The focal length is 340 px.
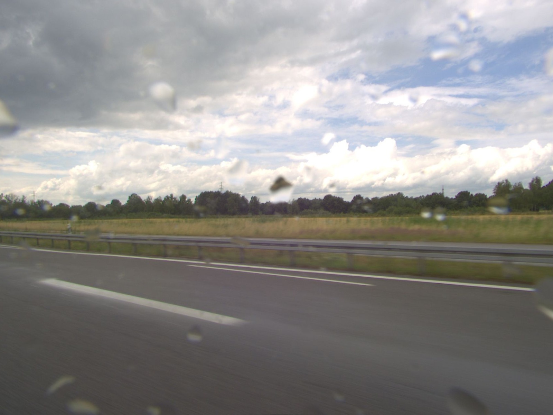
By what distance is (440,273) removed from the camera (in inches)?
366

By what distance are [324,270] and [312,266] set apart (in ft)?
2.13

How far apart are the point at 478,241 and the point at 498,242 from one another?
0.84 meters

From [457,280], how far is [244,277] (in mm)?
5287

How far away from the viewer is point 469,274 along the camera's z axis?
9.09m

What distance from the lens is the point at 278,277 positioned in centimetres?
863

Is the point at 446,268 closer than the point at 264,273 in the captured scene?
No

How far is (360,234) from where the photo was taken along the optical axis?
824 inches

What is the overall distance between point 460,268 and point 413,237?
32.0ft

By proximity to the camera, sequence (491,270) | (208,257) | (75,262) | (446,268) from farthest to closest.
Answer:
(208,257)
(75,262)
(446,268)
(491,270)

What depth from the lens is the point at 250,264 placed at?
1209 centimetres

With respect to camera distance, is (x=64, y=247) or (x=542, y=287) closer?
(x=542, y=287)

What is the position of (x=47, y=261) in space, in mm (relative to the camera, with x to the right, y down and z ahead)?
(-8082, 1848, 11972)

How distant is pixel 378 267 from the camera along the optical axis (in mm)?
10293

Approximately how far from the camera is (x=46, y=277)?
8.61 m

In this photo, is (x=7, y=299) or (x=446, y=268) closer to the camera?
(x=7, y=299)

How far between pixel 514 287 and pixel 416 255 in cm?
233

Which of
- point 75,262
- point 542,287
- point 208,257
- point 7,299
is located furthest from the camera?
point 208,257

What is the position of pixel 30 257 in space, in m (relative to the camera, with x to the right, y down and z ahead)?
(-9.53, 1.88, 13.16)

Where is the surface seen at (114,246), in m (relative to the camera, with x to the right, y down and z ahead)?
(-8.27, 1.91, 17.35)

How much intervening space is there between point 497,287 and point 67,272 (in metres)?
10.9

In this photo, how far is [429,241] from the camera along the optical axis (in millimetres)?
17745

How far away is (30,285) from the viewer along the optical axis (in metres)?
7.76
